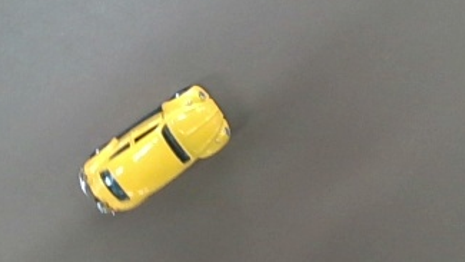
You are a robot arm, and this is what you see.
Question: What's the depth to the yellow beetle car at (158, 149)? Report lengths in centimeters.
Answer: 37.2

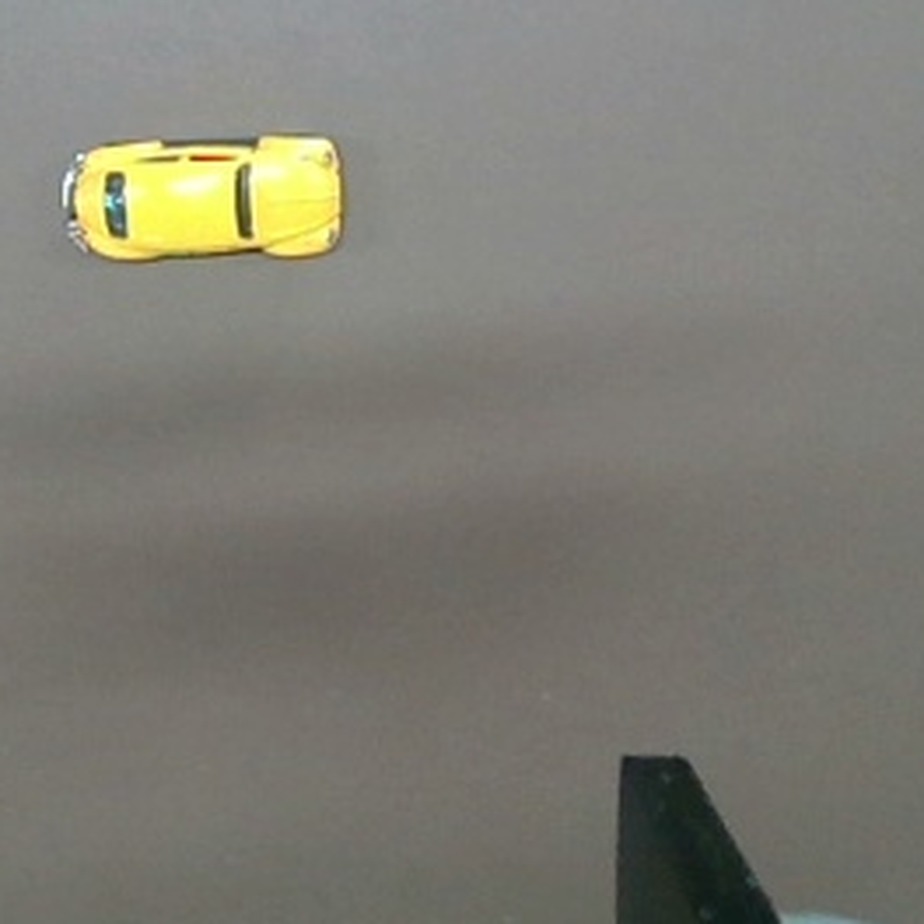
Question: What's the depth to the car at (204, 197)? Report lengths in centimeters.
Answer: 52.8

